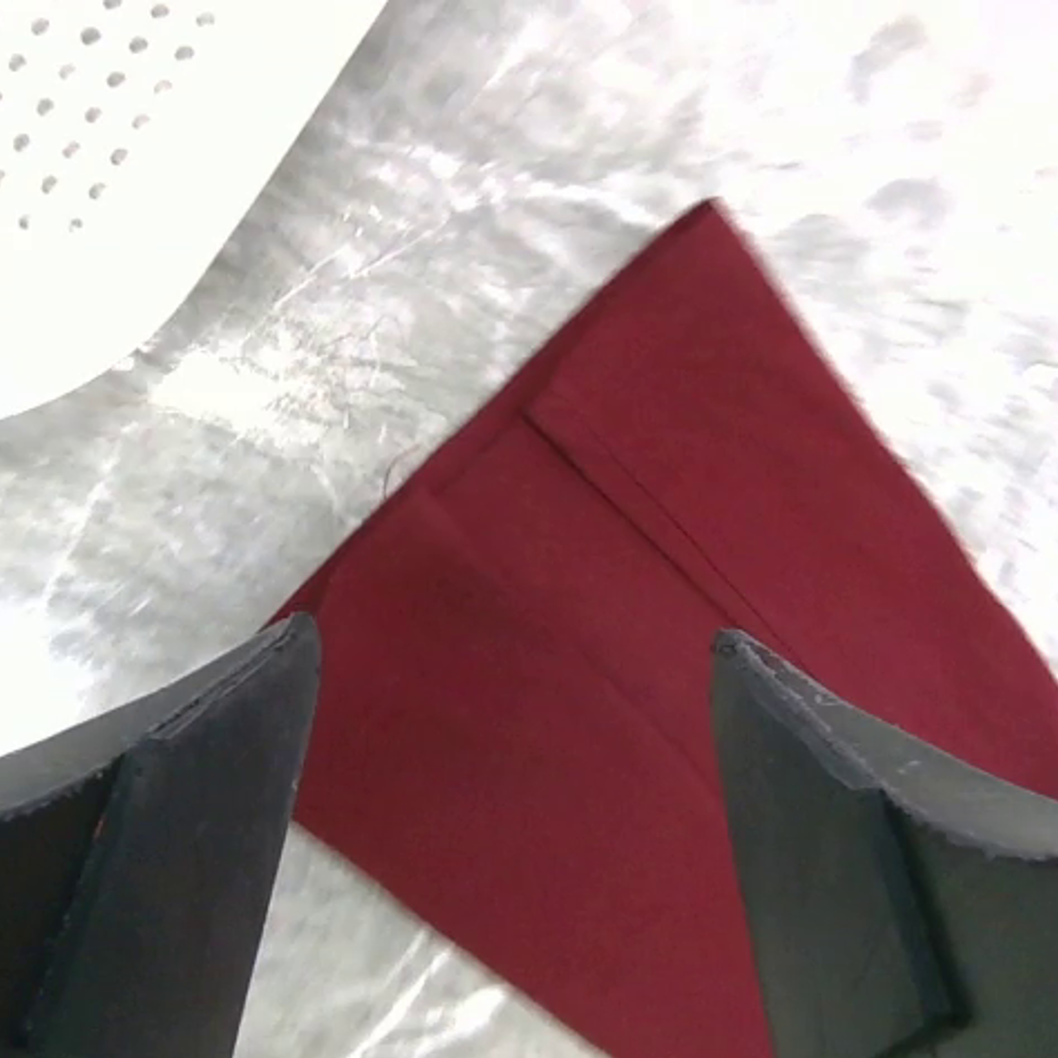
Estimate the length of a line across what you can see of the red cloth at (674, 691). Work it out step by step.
Actual span ~ 26.6 cm
Opposite edges: (393, 894), (932, 507)
Apparent span = sqrt((932 - 393)**2 + (894 - 507)**2) = 664 px
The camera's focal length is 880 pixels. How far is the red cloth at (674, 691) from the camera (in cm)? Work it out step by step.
Distance = focal length * actual span / apparent span = 880 * 26.6 / 664 = 35.3 cm
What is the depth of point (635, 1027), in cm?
35.3
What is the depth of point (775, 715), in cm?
10.9
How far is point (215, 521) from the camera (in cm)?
27.4
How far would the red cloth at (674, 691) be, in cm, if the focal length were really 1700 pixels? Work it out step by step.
Distance = focal length * actual span / apparent span = 1700 * 26.6 / 664 = 68.1 cm
